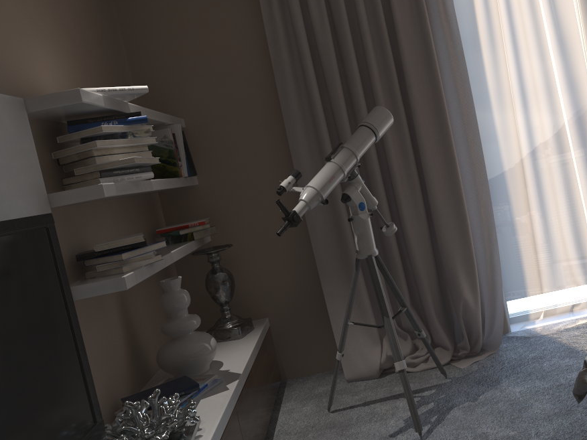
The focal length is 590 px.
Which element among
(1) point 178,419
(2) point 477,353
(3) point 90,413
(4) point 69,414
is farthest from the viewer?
(2) point 477,353

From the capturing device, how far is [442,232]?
122 inches

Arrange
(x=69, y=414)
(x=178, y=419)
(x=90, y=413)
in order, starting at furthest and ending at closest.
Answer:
(x=178, y=419) → (x=90, y=413) → (x=69, y=414)

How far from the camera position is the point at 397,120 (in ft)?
10.4

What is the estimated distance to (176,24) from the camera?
3.35 metres

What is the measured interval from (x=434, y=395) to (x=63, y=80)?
7.04 ft

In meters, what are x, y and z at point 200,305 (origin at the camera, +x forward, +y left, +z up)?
(3.49, 0.53, -0.49)

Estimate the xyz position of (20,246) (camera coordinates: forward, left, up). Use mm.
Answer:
(1627, 696, -66)

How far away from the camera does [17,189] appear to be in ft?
6.36

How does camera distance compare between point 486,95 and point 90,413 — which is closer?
point 90,413

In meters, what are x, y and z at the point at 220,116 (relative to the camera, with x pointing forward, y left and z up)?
(3.38, 0.40, 0.58)

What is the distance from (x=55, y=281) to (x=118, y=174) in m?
0.65

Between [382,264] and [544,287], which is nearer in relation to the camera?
[382,264]

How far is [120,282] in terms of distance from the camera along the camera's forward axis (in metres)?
2.13

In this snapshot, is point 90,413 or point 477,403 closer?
point 90,413

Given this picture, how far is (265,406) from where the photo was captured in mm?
2894

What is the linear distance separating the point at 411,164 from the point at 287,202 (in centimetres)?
75

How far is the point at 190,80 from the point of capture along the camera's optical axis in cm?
338

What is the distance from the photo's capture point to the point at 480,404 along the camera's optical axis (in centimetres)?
256

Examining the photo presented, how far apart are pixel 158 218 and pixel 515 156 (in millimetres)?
2014

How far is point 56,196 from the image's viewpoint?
6.95 ft

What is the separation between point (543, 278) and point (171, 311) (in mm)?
2091

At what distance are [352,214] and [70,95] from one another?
1225 mm
